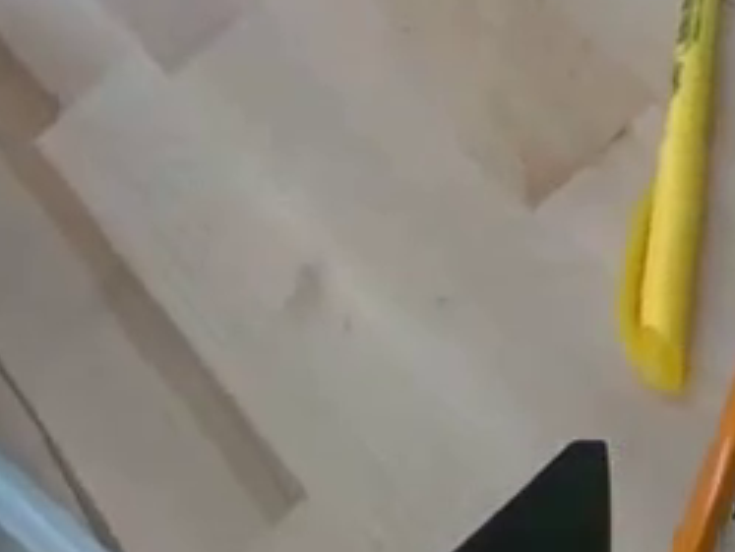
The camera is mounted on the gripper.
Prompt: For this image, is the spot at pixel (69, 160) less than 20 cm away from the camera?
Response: no

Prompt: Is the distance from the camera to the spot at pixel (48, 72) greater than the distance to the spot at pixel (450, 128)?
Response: yes

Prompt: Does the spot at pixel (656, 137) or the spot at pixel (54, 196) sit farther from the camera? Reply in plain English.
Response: the spot at pixel (54, 196)

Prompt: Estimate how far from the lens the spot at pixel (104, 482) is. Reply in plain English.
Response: Depth: 27 cm.

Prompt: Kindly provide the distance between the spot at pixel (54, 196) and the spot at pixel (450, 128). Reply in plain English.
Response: ~12 cm

